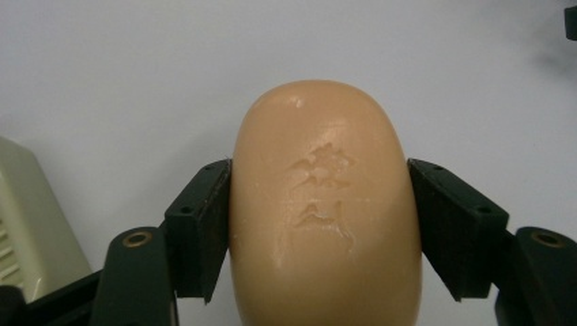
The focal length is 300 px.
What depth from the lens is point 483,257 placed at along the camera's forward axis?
6.7 cm

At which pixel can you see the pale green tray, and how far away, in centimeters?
[26, 218], 13.1 centimeters

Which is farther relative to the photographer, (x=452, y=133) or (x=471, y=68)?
(x=471, y=68)

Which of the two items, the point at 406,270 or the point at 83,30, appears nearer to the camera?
the point at 406,270

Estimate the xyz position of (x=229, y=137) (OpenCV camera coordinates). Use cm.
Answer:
(-3.6, -1.6, 18.1)

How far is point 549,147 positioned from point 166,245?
223 mm

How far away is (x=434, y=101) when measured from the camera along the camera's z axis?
19.5 cm

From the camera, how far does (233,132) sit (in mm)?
182

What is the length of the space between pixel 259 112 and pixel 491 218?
0.067 m

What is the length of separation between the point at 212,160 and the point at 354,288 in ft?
0.406

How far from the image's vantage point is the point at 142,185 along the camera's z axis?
0.166 m

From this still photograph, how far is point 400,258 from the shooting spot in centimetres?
7.5

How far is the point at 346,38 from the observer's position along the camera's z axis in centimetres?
21.9

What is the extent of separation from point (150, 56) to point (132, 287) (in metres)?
0.197

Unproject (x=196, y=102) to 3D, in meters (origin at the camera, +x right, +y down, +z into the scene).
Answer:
(-0.060, -0.039, 0.191)

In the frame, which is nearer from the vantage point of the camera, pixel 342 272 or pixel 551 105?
pixel 342 272

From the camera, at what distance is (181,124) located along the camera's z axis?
0.184m

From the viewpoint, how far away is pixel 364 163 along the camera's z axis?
0.081 meters
